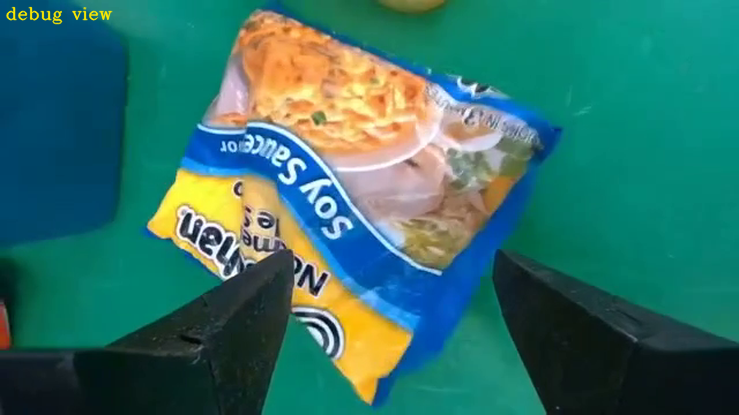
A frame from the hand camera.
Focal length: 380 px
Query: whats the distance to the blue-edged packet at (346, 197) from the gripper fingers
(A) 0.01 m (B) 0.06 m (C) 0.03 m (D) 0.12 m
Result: C
